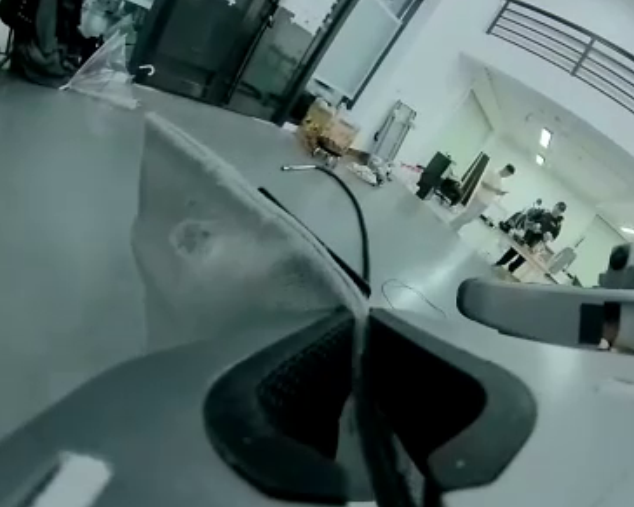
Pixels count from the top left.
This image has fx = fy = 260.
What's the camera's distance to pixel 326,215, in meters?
The camera is 1.969 meters from pixel 326,215.

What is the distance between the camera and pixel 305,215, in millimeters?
About 1802 millimeters.

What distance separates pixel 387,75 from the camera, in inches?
109.5 inches, roughly.

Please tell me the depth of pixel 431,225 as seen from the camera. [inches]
Estimated at 126.8 inches.

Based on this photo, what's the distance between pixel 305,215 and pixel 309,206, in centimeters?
The distance is about 13.7 centimeters.

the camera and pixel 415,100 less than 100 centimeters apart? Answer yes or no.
no

